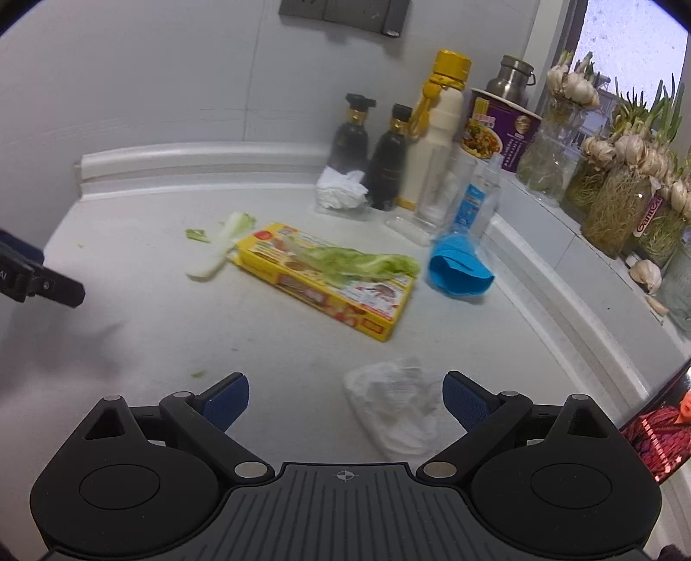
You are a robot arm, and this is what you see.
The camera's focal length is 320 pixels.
- i need the depth for the lettuce leaf at column 359, row 263
Use millimetres. A rough figure will do.
- 279 millimeters
- What depth does the camera see the white table at column 130, row 345 at? Use millimetres. A rough figure will do.
- 199 millimeters
- Which one is farther, camera-wise: the yellow box at column 328, row 281 or the spot at pixel column 437, row 198?
- the spot at pixel column 437, row 198
- Is the spot at pixel column 147, row 416 set back farther from the camera than the spot at pixel column 118, row 212?
- no
- What depth would a depth sensor at the camera report for the spot at pixel column 139, row 289? Use millimetres. A rough figure will do.
- 242 millimeters
- Check whether the distance from the camera to the spot at pixel column 264, row 196 exceeds 620 millimeters.
- no
- Give me the range from the camera to the spot at pixel column 575, row 241. Use millimetres. A rough figure will do.
- 290 millimeters
